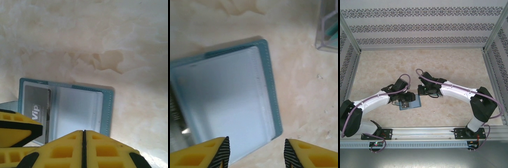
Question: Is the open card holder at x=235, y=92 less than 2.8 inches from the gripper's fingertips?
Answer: yes

